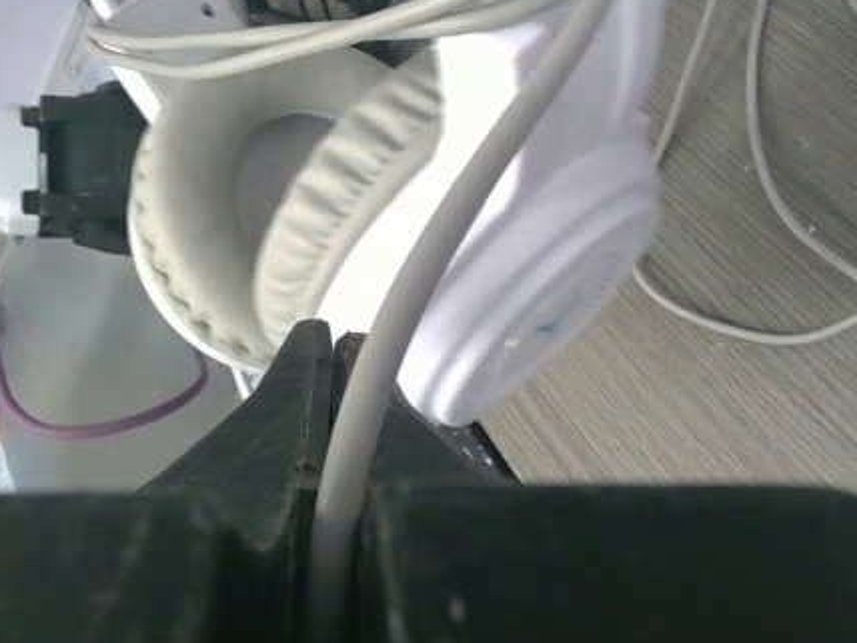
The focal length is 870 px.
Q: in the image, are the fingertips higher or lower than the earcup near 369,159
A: Lower
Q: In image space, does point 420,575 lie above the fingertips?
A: No
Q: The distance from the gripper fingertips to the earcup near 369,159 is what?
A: Roughly 0.044 m
